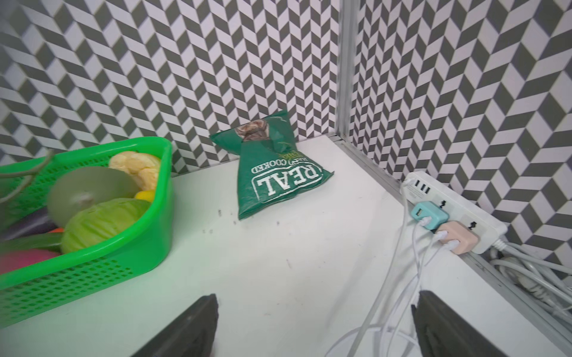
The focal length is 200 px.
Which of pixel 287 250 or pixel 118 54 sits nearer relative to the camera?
pixel 287 250

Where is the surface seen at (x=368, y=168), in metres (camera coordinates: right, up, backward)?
(0.181, 0.036, -0.486)

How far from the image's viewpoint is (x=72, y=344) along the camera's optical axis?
22.6 centimetres

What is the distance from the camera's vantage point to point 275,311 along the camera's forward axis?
0.797 ft

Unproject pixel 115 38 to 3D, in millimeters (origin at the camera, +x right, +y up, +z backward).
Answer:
(-301, 229, -336)

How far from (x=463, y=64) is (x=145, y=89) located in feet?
1.780

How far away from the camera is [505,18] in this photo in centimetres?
23.8

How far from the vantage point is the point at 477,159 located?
30.5 centimetres

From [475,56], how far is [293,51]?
334mm

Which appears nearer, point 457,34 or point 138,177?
point 457,34

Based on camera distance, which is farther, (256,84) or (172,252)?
(256,84)

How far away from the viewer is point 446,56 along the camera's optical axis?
307 millimetres

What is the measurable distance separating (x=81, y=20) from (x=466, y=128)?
615mm

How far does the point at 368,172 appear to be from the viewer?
468 mm

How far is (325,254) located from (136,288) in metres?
0.263

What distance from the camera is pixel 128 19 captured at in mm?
331

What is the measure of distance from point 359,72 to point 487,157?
1.043 feet

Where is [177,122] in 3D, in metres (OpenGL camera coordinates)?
(-0.258, 0.126, -0.440)

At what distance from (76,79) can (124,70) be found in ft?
0.242

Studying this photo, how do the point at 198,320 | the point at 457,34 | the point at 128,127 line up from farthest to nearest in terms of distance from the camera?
the point at 128,127
the point at 457,34
the point at 198,320

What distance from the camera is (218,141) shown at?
1.399 ft

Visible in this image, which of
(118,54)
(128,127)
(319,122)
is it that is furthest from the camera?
(319,122)

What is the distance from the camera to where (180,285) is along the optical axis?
0.886ft
